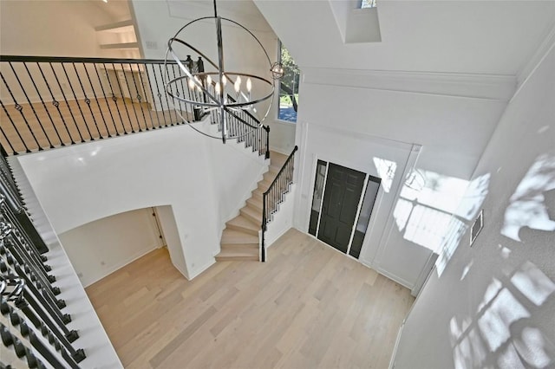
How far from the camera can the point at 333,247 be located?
5.64m

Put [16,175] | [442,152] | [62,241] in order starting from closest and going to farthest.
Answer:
[16,175], [442,152], [62,241]

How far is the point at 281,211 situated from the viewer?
5.75 meters

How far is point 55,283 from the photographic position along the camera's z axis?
1.49m

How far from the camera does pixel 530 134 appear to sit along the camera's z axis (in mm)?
1609

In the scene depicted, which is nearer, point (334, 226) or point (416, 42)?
point (416, 42)

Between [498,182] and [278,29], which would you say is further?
[278,29]

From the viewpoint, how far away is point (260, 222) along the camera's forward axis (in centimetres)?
562

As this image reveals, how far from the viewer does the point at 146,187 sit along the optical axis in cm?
372

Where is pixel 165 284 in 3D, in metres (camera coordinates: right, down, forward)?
(-2.39, 2.13, 4.82)

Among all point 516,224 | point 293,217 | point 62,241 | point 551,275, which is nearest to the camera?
point 551,275

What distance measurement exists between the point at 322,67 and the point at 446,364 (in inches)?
170

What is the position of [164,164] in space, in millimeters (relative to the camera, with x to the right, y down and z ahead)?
(-1920, -346, 3850)

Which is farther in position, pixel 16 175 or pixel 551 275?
pixel 16 175

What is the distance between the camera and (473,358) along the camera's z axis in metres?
1.20

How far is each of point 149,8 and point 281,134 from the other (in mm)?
4302

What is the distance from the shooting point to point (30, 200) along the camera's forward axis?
2.18m

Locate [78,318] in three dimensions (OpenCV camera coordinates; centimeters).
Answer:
(-117, 79, 133)

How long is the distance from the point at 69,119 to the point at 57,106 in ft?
5.88

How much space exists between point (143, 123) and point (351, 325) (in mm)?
5167

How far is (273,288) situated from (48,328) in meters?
4.11

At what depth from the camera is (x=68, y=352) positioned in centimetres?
108

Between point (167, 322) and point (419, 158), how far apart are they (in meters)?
5.25
